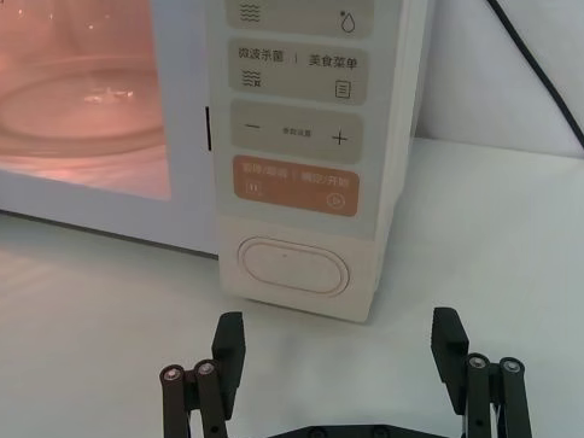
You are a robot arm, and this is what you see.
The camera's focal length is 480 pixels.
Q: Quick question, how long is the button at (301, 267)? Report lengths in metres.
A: About 0.056 metres, I think.
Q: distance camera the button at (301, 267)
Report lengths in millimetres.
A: Looks like 234 millimetres.
